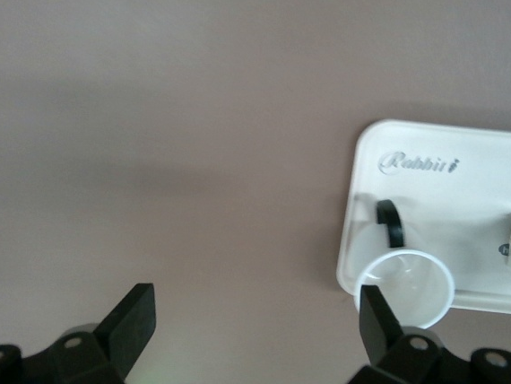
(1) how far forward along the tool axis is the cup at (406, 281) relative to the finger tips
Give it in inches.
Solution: 10.1 inches.
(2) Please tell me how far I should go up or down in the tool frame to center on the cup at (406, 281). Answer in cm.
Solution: Shift 9.5 centimeters down.
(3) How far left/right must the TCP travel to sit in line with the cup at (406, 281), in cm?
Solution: For the cup at (406, 281): 16.8 centimeters right.
